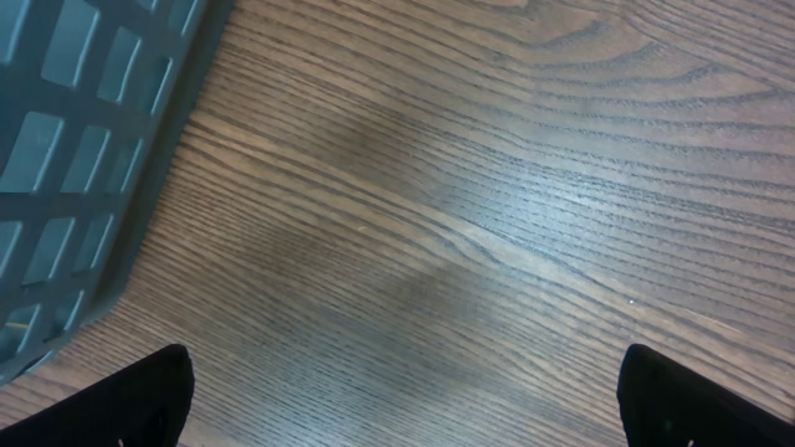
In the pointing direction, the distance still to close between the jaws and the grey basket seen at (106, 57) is 0.077 m.
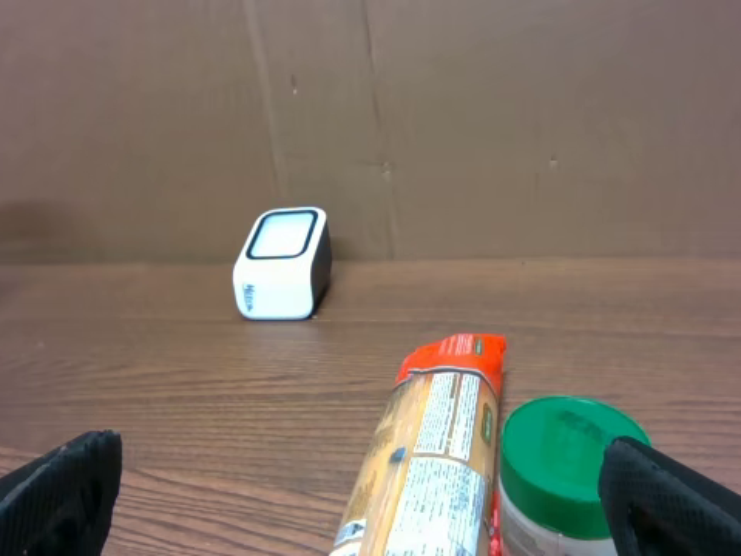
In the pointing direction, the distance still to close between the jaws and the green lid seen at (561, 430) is 0.114 m.
